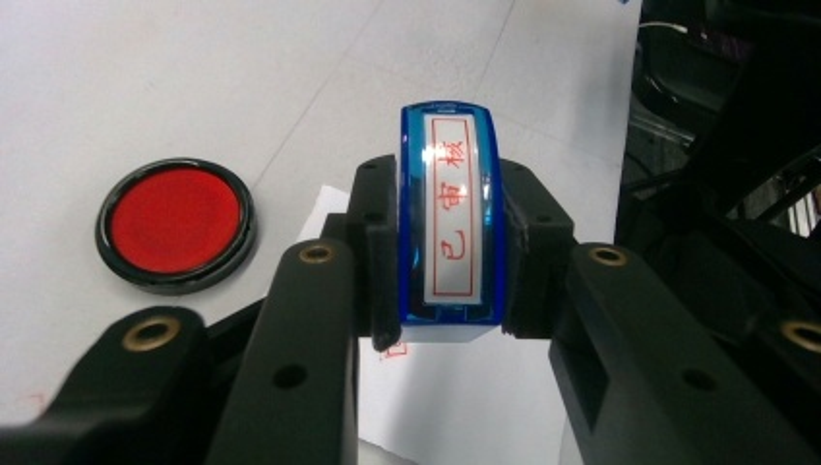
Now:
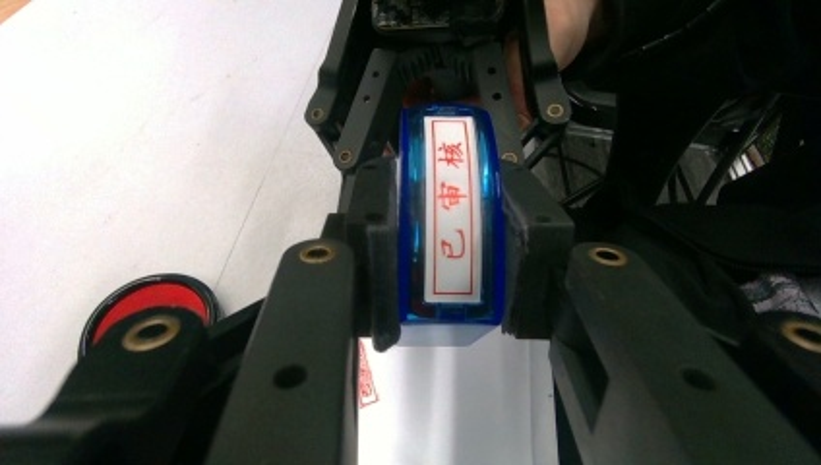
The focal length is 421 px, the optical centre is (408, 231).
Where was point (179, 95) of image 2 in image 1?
out of view
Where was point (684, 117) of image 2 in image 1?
[804, 127]
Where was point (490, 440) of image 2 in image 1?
[519, 426]
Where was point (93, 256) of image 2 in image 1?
[127, 123]
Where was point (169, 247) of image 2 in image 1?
[210, 132]
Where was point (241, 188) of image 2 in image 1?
[298, 87]
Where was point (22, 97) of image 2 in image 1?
out of view
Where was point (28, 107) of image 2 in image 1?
out of view
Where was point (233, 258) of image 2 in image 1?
[277, 162]
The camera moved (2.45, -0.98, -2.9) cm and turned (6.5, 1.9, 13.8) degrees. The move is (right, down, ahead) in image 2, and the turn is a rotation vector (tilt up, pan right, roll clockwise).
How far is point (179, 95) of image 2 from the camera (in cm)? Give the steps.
Match in image 1: out of view, so can't triangulate
Depth by eye: about 35.2 cm
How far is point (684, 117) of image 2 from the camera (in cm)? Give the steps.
Match in image 1: (804, 127)
Lens distortion: small
Without the rotation = (804, 127) rotated by (-6.5, -1.9, -13.8) degrees = (738, 95)
Shift in x = 738 - 684 = 54 px
Pixels from centre = 738 - 408 = 330 px
Depth = (focal length * move right - pixels from centre * move ahead) / shift = (421 * 2.45 - 330 * (-2.9)) / 54 = (1031.45 - (-957)) / 54 = 1988.45 / 54 = 36.8 cm
